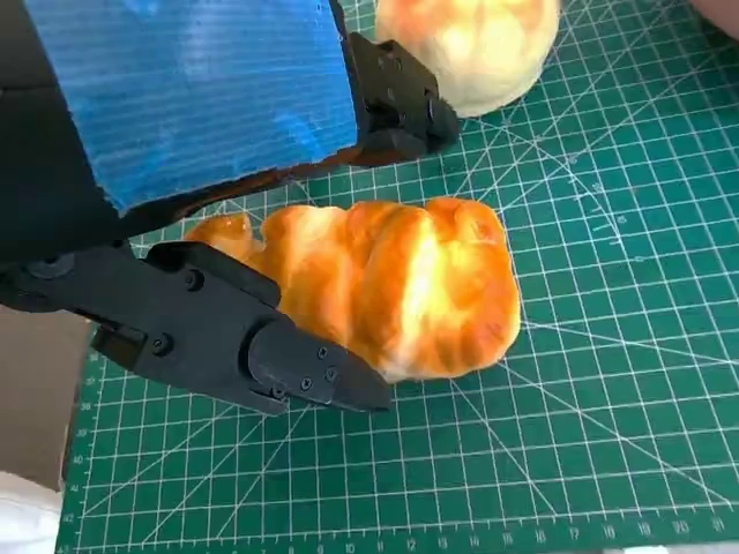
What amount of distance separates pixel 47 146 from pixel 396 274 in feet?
0.28

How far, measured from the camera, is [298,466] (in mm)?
155

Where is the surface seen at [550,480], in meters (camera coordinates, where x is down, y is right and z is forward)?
(0.063, 0.057, 0.140)

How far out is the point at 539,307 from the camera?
0.529ft

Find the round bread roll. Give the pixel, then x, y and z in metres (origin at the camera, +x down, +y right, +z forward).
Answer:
(468, 47), at (-0.081, 0.035, 0.156)

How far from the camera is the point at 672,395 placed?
0.14m

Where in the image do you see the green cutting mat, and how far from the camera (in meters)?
(601, 380), 0.148 meters

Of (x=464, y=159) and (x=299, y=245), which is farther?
(x=464, y=159)

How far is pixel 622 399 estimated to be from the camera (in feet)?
0.48

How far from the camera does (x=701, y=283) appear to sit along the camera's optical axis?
0.506 ft

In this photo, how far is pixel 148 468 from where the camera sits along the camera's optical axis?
0.16 meters

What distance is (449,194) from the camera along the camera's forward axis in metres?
0.18

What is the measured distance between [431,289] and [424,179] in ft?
0.26

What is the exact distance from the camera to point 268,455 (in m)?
0.16

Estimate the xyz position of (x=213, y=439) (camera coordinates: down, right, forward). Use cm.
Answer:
(5.8, -5.6, 16.4)

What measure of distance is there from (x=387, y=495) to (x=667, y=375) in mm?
99

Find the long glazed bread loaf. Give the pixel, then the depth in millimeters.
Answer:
(394, 283), 123 millimeters

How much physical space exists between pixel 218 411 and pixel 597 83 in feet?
0.67

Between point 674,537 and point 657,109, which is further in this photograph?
point 657,109
